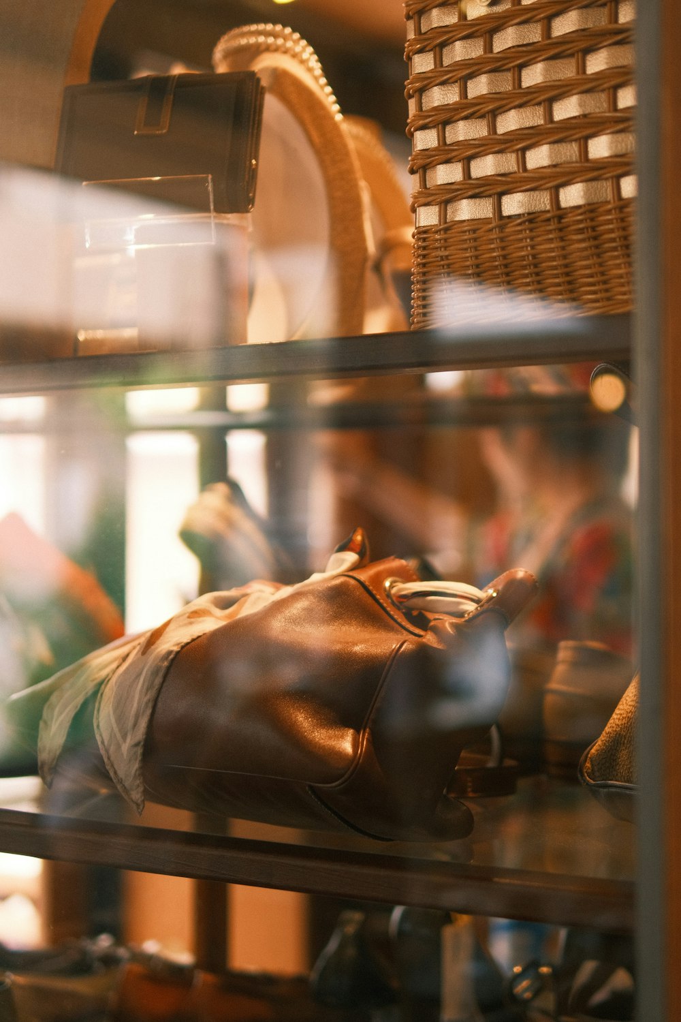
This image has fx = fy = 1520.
Question: Let me know the depth of the black leather wallet at 167,137.
A) 42.2 inches B) 9.5 inches C) 88.9 inches D) 20.0 inches
Answer: A

